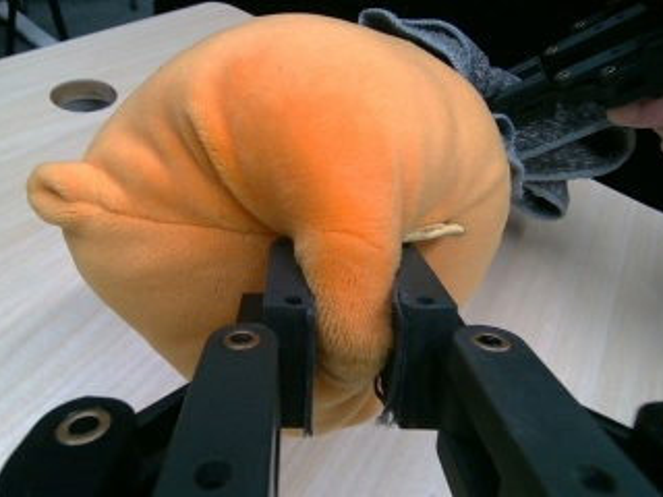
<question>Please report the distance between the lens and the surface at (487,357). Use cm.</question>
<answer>Depth: 6.7 cm.</answer>
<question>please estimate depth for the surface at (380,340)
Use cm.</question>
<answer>8.2 cm, roughly.</answer>
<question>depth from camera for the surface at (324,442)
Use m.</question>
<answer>It's 0.209 m away.</answer>
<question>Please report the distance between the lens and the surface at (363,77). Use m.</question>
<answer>About 0.090 m.</answer>
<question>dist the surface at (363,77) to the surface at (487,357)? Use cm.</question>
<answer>It comes to 5.7 cm.</answer>
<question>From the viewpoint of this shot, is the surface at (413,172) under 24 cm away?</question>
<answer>Yes.</answer>
